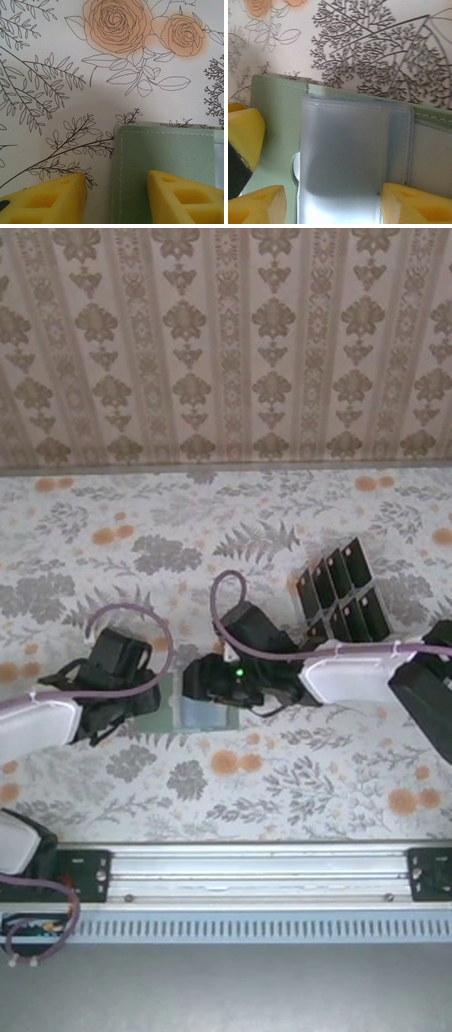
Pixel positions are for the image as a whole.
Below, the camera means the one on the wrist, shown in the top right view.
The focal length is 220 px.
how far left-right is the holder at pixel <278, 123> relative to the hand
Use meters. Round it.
Left: 0.04 m.
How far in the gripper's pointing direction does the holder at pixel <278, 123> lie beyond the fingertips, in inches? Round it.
2 in.
